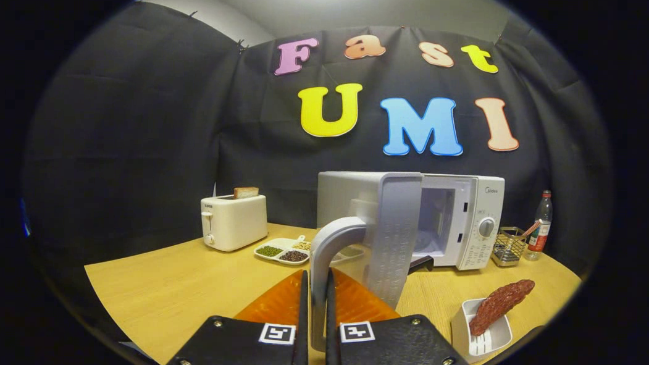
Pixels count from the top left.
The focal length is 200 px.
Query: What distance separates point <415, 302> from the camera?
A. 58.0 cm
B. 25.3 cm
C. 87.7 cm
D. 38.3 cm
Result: B.
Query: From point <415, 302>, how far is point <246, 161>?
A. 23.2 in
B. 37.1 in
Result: B.
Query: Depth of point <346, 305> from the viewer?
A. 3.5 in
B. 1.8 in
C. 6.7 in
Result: A.
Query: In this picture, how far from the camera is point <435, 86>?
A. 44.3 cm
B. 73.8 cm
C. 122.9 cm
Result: B.
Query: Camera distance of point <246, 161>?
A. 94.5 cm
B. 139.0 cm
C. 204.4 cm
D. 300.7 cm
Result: A.
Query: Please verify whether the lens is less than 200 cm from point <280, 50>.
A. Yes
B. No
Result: A.
